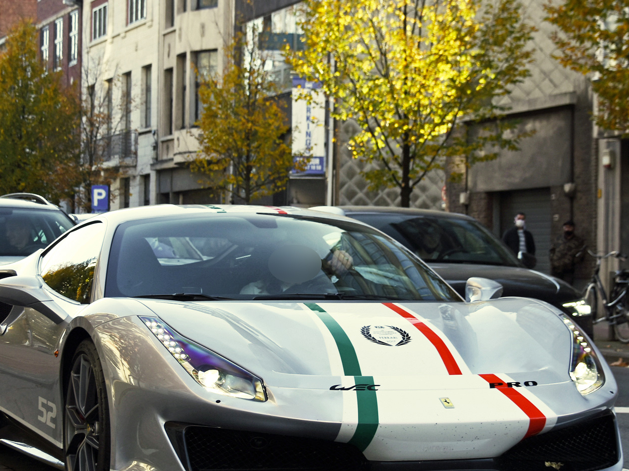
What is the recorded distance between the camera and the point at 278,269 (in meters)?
6.51

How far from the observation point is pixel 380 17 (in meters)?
25.9

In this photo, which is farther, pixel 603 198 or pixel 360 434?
pixel 603 198

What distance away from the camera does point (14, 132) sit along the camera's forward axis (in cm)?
4529

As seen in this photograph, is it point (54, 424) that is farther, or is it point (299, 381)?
point (54, 424)

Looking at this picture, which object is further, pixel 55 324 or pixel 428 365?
pixel 55 324

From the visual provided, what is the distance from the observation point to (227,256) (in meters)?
6.54

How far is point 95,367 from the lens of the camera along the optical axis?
5.91 meters

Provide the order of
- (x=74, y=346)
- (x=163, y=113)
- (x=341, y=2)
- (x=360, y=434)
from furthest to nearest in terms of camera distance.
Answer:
(x=163, y=113) > (x=341, y=2) > (x=74, y=346) > (x=360, y=434)

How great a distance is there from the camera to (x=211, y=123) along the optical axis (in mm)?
33957

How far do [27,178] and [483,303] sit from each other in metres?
39.8

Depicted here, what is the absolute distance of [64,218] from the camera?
12.8 m

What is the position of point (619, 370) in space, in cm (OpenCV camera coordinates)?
(331, 147, 1580)

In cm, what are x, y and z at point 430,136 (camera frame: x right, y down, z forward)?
(202, -171, 2530)

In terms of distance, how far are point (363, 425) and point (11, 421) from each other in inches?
103

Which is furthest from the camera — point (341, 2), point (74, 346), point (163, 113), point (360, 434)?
point (163, 113)

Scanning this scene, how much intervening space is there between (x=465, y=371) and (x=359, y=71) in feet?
66.1

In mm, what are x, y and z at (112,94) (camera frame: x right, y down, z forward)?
(-7216, -5053, 52076)

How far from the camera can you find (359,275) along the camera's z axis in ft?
21.6

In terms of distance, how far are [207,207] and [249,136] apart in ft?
86.6

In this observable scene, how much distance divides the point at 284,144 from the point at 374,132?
9.32m

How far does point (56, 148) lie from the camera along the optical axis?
148 feet

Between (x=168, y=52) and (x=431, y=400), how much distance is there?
42.4 meters
